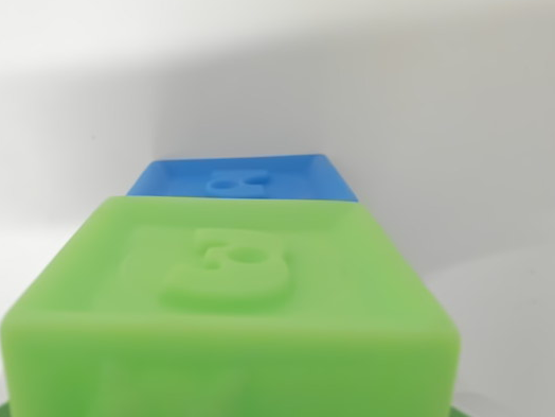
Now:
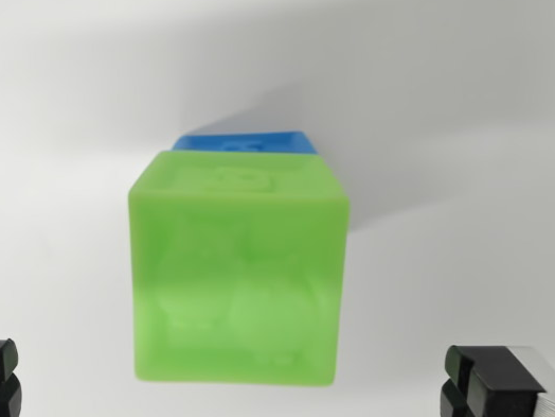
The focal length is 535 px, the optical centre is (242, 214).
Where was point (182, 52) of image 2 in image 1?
[153, 42]
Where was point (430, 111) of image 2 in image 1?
[508, 127]
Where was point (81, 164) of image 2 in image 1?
[13, 200]
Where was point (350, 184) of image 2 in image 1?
[390, 227]
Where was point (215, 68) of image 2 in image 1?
[201, 65]
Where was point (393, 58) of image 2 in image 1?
[458, 51]
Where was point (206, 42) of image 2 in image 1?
[187, 28]
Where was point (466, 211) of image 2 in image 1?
[552, 265]
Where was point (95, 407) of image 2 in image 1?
out of view
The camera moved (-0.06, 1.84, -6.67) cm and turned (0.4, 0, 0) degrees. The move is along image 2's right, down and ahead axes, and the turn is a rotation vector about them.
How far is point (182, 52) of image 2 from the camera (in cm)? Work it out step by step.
Same point in image 1: (153, 42)
Lens distortion: small
With the camera's turn undone = (153, 42) rotated by (-0.4, 0, 0) degrees = (153, 46)
Disparity in x = 153 - 182 = -29 px
Pixels from centre = 153 - 242 = -89 px
Depth = (focal length × move right - pixels from centre × move ahead) / disparity = (535 × (-0.06) - (-89) × (-6.67)) / (-29) = (-32.1 - 593.63) / (-29) = -625.73 / (-29) = 21.6 cm
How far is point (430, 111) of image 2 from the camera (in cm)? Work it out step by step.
Same point in image 1: (508, 127)
Lens distortion: small
With the camera's turn undone = (508, 127) rotated by (-0.4, 0, 0) degrees = (508, 131)
Disparity in x = 508 - 430 = 78 px
Pixels from centre = 508 - 242 = 266 px
Depth = (focal length × move right - pixels from centre × move ahead) / disparity = (535 × (-0.06) - 266 × (-6.67)) / 78 = (-32.1 - (-1774.22)) / 78 = 1742.12 / 78 = 22.3 cm
